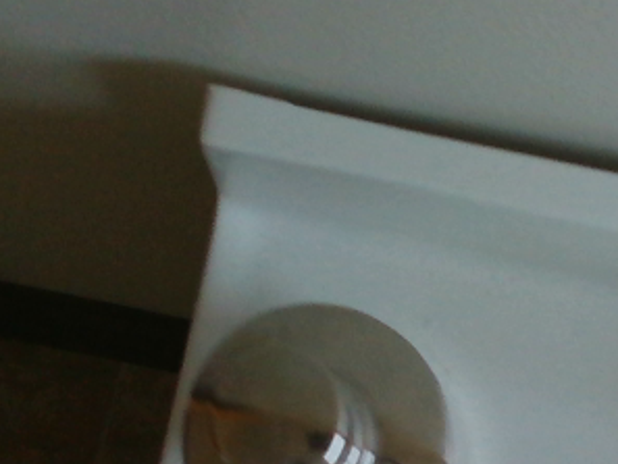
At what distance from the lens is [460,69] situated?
347 mm

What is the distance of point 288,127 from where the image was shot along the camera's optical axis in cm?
38.4

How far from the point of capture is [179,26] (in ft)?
1.200

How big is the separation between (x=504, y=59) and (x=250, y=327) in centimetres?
10.0

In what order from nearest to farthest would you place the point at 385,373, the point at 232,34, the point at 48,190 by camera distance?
the point at 385,373 < the point at 232,34 < the point at 48,190

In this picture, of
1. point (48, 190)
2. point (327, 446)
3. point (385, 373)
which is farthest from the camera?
point (48, 190)

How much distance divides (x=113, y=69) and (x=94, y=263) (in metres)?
0.492

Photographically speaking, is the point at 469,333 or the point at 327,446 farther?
the point at 469,333

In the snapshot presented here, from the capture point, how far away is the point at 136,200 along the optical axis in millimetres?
637

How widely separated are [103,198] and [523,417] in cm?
29.5

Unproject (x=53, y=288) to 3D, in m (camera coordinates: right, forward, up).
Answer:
(-0.227, 1.152, -0.050)

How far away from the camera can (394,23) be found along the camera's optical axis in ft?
1.068

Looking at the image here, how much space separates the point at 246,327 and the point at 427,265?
5.97 inches

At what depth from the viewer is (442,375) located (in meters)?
0.433

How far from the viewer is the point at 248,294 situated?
0.440 metres

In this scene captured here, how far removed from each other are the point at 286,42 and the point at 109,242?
0.455m

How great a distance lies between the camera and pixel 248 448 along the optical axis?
24.1 cm

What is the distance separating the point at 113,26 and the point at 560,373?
188mm

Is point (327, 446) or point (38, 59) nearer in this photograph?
point (327, 446)

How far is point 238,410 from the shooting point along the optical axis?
0.797 feet

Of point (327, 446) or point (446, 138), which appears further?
point (446, 138)

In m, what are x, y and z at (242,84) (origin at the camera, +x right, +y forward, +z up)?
(-0.021, 0.404, 0.047)

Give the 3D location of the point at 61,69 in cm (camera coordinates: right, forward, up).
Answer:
(-8.3, 43.9, 5.5)
